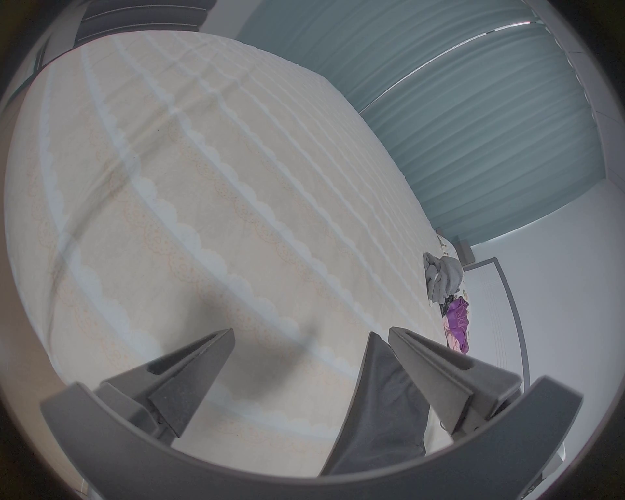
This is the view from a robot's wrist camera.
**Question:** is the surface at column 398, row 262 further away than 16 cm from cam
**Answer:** Yes

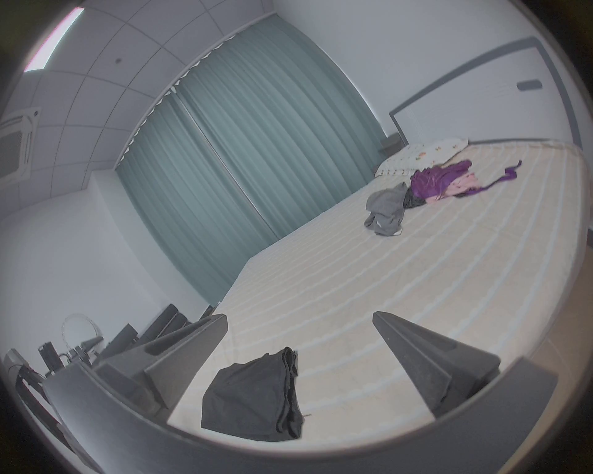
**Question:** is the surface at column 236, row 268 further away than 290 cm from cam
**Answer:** No

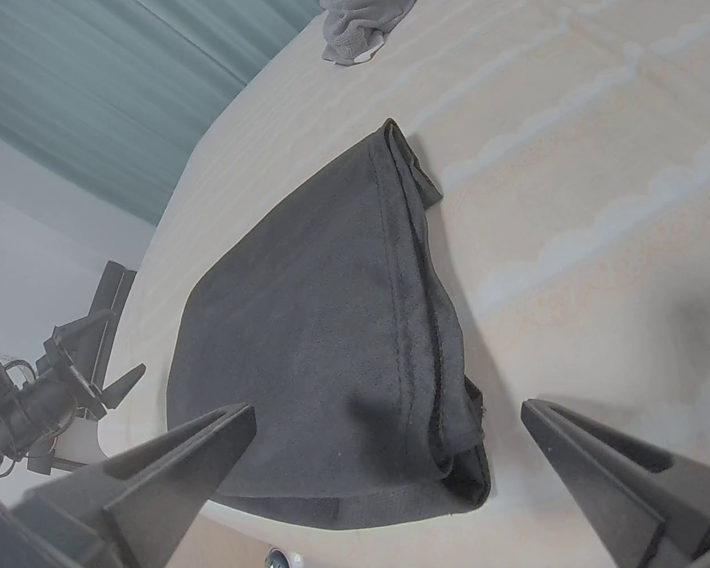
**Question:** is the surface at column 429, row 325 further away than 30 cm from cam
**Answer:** No

